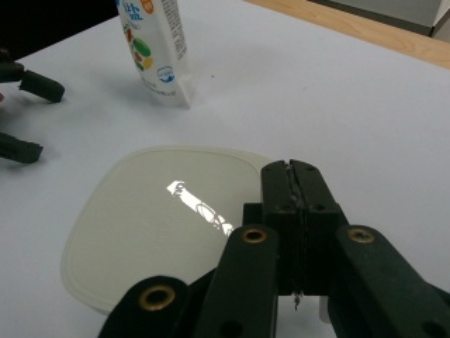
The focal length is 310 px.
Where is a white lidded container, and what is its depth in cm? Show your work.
Position in the image: (168, 217)
Edges: (99, 310), (208, 148)
Span in pixels = √((208 - 99)² + (310 - 148)²) = 195 px
Physical span ≈ 15.8 cm
Distance from the camera = focal length · physical span / span in pixels = 310 · 15.8 / 195 = 25.1 cm
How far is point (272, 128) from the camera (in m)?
0.310
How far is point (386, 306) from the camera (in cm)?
5.1
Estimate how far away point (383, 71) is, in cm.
36.2
